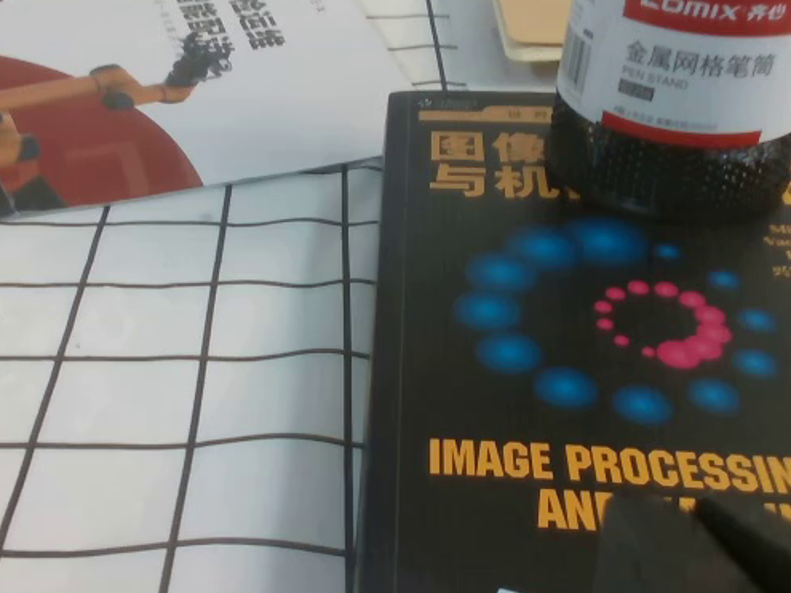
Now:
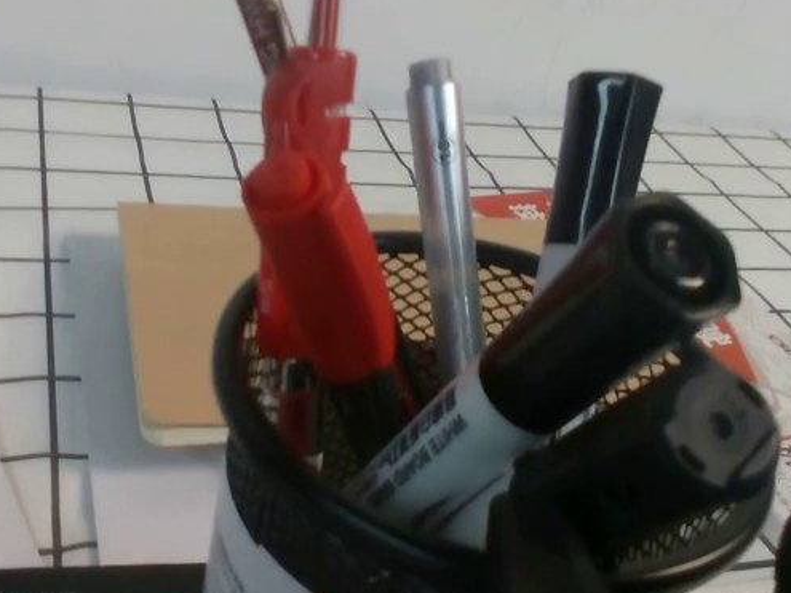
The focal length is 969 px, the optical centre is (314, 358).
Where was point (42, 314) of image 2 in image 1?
[426, 14]
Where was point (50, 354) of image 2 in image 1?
[434, 34]
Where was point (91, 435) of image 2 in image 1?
[467, 72]
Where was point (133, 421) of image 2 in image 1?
[495, 66]
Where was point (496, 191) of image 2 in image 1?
out of view
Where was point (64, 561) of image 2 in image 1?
hidden
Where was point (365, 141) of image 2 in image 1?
out of view
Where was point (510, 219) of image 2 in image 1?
out of view
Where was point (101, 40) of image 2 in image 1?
out of view
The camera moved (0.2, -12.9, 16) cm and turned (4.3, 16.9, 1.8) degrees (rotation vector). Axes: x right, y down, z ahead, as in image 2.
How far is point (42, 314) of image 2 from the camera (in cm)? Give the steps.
Match in image 1: (426, 14)
Lens distortion: small
Without the rotation = (426, 14) rotated by (-4.3, -16.9, -1.8) degrees = (129, 92)
Shift in y = 92 - 314 = -222 px
Pixels from centre = 92 - 358 = -266 px
Depth = (focal length * move down - pixels from centre * move ahead) / shift = (969 * (-12.9) - (-266) * 16) / (-222) = (-12500.1 - (-4256)) / (-222) = -8244.1 / (-222) = 37.1 cm
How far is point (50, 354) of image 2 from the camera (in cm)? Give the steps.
Match in image 1: (434, 34)
Lens distortion: small
Without the rotation = (434, 34) rotated by (-4.3, -16.9, -1.8) degrees = (137, 112)
Shift in y = 112 - 354 = -242 px
Pixels from centre = 112 - 358 = -246 px
Depth = (focal length * move down - pixels from centre * move ahead) / shift = (969 * (-12.9) - (-246) * 16) / (-242) = (-12500.1 - (-3936)) / (-242) = -8564.1 / (-242) = 35.4 cm
